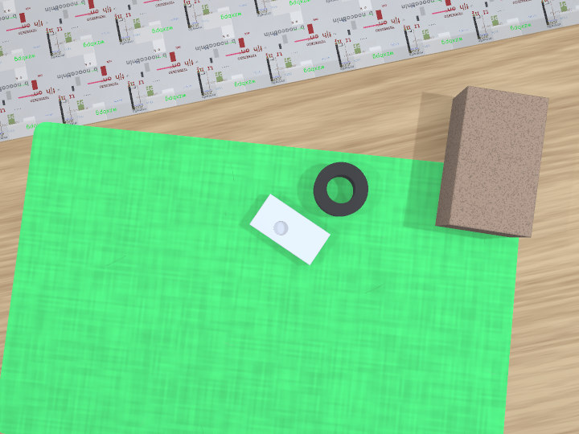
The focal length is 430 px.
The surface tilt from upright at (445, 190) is 0°.
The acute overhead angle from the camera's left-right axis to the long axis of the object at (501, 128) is 81°.
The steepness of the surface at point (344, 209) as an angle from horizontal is 0°.
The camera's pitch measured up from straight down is 3°.
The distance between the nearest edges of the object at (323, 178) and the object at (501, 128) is 8.4cm.
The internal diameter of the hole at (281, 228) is 1.6cm.
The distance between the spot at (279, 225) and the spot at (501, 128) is 25.8cm.
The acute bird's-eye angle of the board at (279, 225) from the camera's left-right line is 34°.
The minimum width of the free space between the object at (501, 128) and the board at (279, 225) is 12.1cm.
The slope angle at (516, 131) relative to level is 0°.
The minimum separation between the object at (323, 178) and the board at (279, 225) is 1.8cm.
